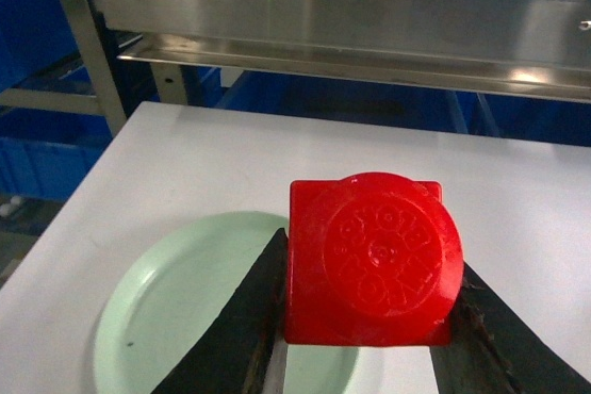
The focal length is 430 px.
the red block aperture needed (inches) ... 1.2
farther object (the red block | the white table) ... white table
measured depth of the green plate (inches) ... 12.5
